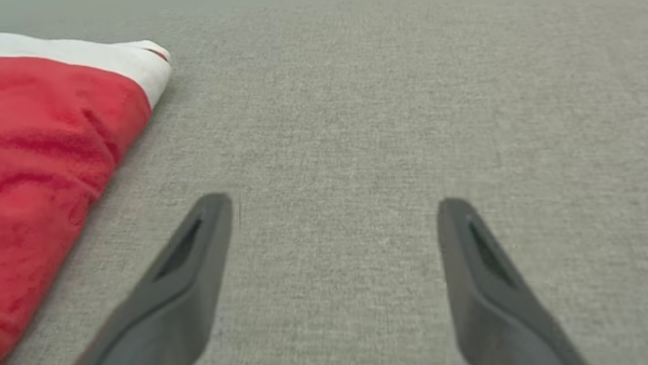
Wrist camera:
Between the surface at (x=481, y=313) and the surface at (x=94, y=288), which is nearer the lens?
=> The surface at (x=481, y=313).
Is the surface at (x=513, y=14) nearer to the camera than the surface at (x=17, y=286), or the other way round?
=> The surface at (x=17, y=286).
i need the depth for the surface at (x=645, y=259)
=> Approx. 16.4 cm.
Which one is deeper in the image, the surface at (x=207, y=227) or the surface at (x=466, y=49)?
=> The surface at (x=466, y=49).
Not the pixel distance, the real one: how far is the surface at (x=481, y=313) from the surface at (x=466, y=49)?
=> Approx. 21.9 cm.
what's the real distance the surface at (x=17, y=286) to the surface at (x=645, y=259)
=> Approx. 20.3 cm.
